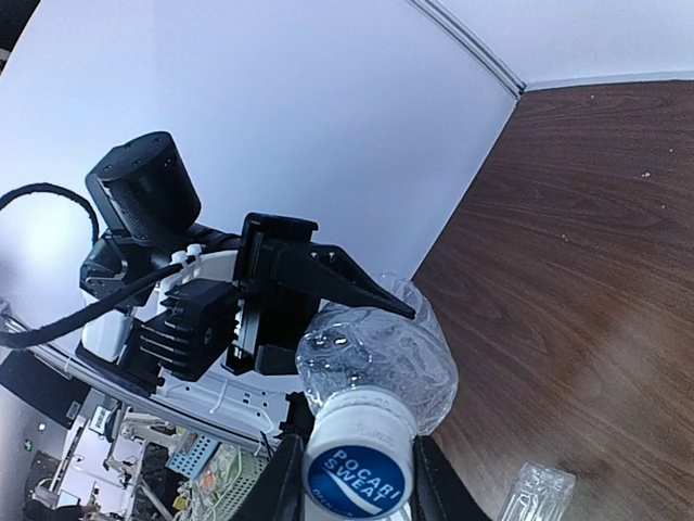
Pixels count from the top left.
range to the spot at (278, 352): 20.0 centimetres
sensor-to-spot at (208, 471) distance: 75.8 centimetres
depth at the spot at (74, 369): 59.5 centimetres
